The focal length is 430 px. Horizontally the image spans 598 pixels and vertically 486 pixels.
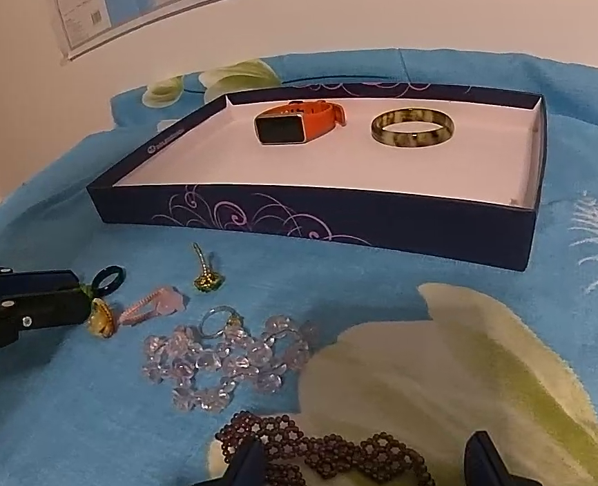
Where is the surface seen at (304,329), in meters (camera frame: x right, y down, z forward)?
(0.002, 0.035, 0.169)

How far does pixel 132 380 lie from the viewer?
16.8 centimetres

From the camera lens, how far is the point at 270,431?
13.2cm

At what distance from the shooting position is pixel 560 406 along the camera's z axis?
0.363 feet

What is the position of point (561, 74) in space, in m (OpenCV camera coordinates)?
(0.226, -0.170, 0.314)

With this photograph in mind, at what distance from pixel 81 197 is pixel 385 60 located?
12.62 inches

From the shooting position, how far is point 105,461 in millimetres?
137

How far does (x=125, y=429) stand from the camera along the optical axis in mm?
147

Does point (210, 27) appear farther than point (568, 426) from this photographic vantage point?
Yes

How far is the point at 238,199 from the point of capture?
0.737 feet

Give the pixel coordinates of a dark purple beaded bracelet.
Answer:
(333, 477)

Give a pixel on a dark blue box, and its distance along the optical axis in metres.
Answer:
[319, 218], 0.207 metres

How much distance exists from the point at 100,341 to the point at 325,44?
0.385m

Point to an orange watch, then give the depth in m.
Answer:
(295, 123), 0.319 m

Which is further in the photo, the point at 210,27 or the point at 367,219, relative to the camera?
the point at 210,27

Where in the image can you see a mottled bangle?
[413, 128]

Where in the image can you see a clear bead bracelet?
[229, 356]

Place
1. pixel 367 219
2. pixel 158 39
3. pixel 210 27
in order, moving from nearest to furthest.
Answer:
pixel 367 219
pixel 210 27
pixel 158 39

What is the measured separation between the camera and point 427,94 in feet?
1.060

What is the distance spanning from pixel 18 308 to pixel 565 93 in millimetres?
431

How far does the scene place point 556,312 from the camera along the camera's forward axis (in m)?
0.145

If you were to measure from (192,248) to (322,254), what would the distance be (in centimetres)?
8.1
